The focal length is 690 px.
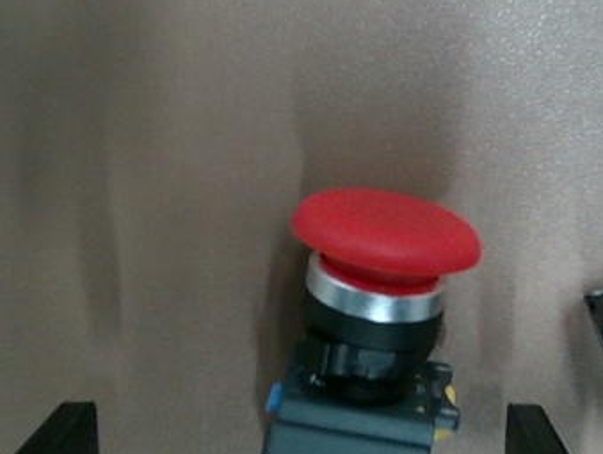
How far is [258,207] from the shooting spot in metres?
0.161

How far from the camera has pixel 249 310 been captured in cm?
16.7

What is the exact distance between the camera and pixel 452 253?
12.9cm

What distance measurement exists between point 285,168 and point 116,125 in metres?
0.040

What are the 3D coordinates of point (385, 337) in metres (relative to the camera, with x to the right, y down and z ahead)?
(0.016, 0.021, 0.134)

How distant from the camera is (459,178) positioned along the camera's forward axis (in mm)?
154

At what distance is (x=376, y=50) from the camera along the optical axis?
5.88 inches

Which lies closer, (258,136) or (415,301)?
(415,301)

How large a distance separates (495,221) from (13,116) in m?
0.114

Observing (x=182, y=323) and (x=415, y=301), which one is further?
(x=182, y=323)

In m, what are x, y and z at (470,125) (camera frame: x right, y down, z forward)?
(0.038, -0.023, 0.151)

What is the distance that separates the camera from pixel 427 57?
148 millimetres

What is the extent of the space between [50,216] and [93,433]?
5.0 centimetres

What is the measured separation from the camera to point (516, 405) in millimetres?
147

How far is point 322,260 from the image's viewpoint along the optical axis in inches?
5.43

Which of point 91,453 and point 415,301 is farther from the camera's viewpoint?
point 91,453

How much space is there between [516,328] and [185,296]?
7.8cm

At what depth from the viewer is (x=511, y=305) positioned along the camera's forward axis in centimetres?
15.9

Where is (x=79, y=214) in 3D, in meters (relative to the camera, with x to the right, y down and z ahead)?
(-0.052, -0.003, 0.166)

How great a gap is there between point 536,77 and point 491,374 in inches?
2.75
